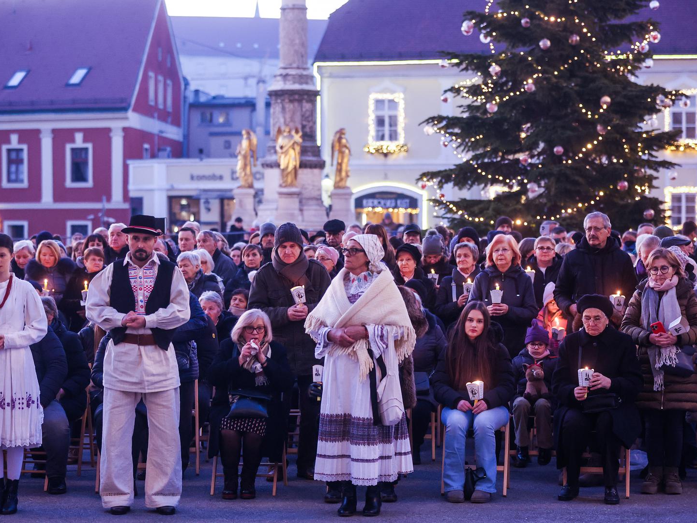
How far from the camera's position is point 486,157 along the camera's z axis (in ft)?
66.7

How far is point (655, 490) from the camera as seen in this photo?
8.68 metres

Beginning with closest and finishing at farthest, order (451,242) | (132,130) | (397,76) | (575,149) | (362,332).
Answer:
1. (362,332)
2. (451,242)
3. (575,149)
4. (397,76)
5. (132,130)

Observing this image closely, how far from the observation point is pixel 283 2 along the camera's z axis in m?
28.9

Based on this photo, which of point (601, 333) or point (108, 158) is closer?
point (601, 333)

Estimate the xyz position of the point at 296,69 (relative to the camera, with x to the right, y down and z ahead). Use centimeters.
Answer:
(-135, -497, 2892)

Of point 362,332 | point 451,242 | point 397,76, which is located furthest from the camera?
point 397,76

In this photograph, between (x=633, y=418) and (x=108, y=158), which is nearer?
(x=633, y=418)

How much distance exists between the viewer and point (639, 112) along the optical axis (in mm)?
19775

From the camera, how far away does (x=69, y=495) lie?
8.60m

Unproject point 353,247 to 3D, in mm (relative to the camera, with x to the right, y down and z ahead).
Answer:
(36, -101, 7896)

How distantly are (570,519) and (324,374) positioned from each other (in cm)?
202

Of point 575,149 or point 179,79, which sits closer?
point 575,149

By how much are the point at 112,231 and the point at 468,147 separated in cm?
954

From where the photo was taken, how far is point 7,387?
8.02 m

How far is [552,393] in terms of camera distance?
906cm

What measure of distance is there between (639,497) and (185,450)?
369 cm

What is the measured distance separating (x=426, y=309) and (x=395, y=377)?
2.39 m

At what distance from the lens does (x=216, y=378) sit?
28.6ft

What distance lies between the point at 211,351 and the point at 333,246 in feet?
12.7

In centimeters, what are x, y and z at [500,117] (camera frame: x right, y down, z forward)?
(269, -255, 1984)

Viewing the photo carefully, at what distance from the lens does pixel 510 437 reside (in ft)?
32.0

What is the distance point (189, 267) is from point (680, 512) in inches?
197
